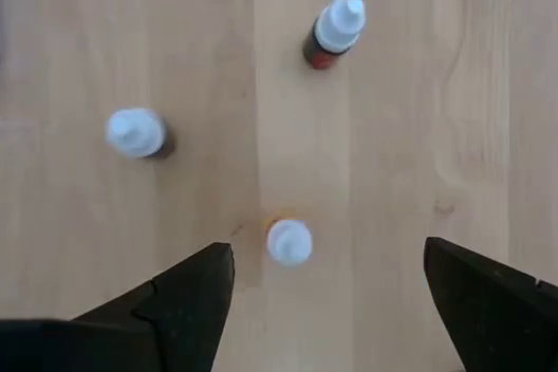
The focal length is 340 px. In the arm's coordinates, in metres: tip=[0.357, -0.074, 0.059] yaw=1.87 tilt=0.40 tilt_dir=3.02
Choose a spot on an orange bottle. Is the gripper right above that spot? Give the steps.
Orange bottle: pixel (291, 242)
Where the gripper would land: (315, 238)
Offset right in the picture ~ -0.010 m
Offset up in the picture ~ -0.001 m
Picture right, in the arm's axes = (cos(yaw), sin(yaw)) = (cos(1.87), sin(1.87)) = (-0.295, 0.956)
Picture up, in the arm's axes = (-sin(yaw), cos(yaw)) = (-0.956, -0.295)
Move = offset right * picture right + offset up * picture up = -0.010 * (-0.295, 0.956) + (-0.001) * (-0.956, -0.295) = (0.004, -0.009) m
New position = tip + move = (0.357, -0.074) + (0.004, -0.009) = (0.361, -0.083) m
Length of the move = sqrt(0.004**2 + (-0.009)**2) = 0.010 m
Lined up (within 0.02 m)? 0.010 < 0.02, so yes
